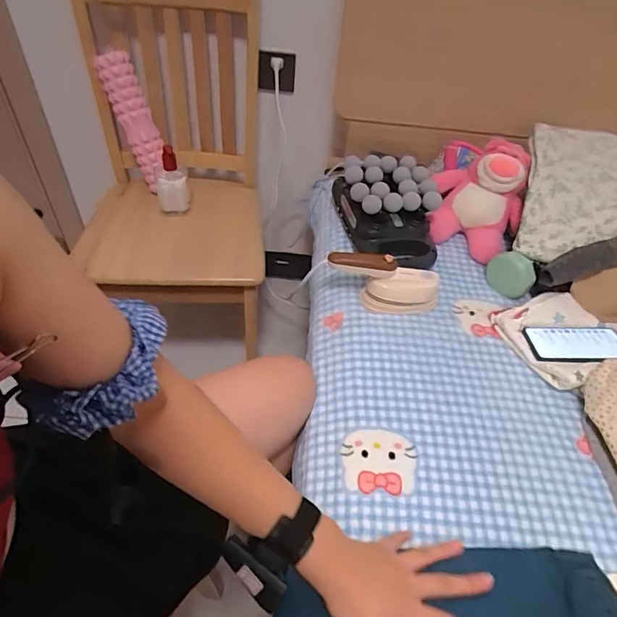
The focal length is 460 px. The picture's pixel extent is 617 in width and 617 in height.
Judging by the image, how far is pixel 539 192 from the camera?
0.846 metres

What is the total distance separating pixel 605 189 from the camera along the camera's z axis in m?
0.839

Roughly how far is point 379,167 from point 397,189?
0.066m

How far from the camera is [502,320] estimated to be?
80.0cm

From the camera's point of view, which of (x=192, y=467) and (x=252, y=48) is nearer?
(x=192, y=467)

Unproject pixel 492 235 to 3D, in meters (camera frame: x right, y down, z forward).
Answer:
(0.362, -0.143, 0.902)

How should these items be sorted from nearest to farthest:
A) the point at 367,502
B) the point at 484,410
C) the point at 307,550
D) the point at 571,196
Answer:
the point at 307,550, the point at 367,502, the point at 484,410, the point at 571,196

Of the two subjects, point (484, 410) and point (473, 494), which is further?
point (484, 410)

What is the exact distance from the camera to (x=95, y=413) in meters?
0.331

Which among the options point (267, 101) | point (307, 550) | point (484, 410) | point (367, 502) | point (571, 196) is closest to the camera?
point (307, 550)

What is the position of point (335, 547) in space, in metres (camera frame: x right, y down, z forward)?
(0.024, 0.216, 0.413)

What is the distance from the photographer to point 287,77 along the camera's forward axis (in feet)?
3.378

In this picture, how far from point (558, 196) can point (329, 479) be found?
65.0cm

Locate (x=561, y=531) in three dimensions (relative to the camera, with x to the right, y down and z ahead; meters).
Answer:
(0.320, 0.282, 0.580)

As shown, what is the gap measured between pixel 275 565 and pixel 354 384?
331 millimetres

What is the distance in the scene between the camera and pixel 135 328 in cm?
37.5

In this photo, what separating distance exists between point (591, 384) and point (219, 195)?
88.9 centimetres

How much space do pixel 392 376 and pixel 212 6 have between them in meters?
0.830

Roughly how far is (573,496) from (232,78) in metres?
1.022

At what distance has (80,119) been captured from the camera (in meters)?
1.045

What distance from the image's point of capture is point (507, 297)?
853 millimetres

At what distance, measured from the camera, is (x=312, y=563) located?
39.6cm

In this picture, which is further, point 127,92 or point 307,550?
point 127,92
